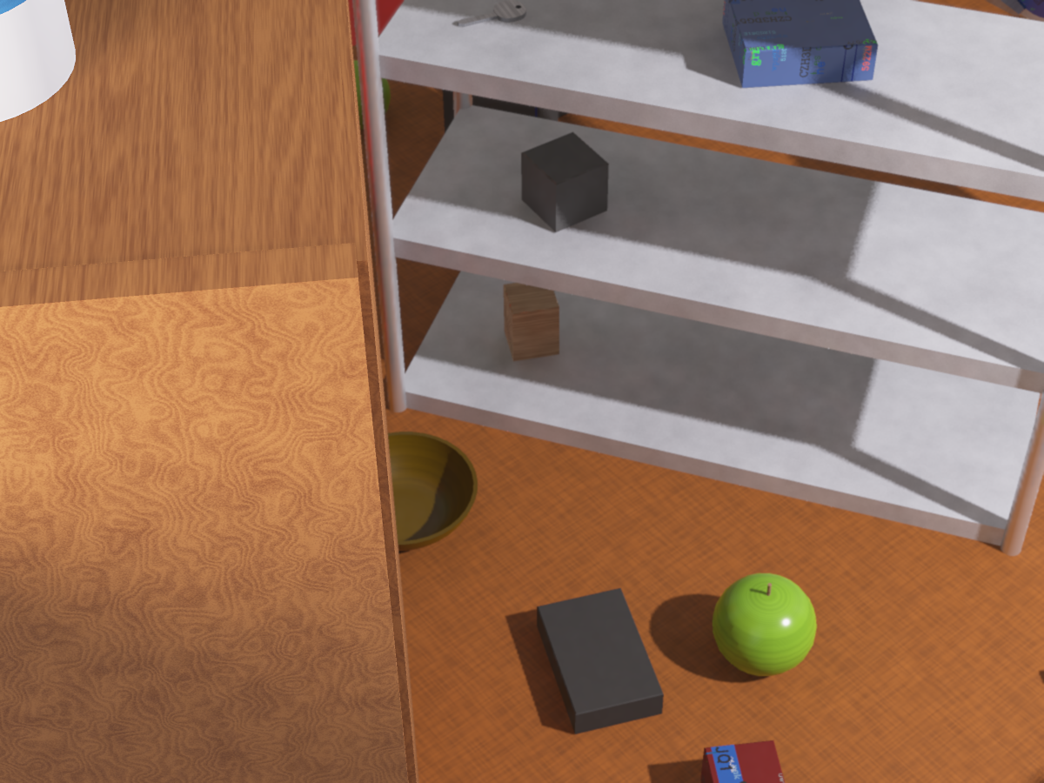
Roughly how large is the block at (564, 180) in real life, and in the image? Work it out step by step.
True span: about 5.9 cm
Opposite edges: (549, 142), (581, 221)
Apparent span = sqrt((581 - 549)^2 + (221 - 142)^2) = 85 px
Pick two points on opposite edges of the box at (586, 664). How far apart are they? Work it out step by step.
True span: about 6.3 cm
Opposite edges: (554, 676), (643, 644)
Apparent span = sqrt((643 - 554)^2 + (676 - 644)^2) = 95 px
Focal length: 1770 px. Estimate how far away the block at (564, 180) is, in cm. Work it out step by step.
Depth = focal length * true span / apparent span = 1770 * 5.9 / 85 = 122.9 cm
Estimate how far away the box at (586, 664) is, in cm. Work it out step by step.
Depth = focal length * true span / apparent span = 1770 * 6.3 / 95 = 117.4 cm
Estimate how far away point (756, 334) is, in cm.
138.5
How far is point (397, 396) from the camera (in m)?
1.341
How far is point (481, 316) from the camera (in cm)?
140.4
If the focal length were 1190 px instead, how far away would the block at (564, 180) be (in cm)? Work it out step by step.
Depth = focal length * true span / apparent span = 1190 * 5.9 / 85 = 82.6 cm
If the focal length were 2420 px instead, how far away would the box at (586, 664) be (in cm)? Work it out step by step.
Depth = focal length * true span / apparent span = 2420 * 6.3 / 95 = 160.5 cm
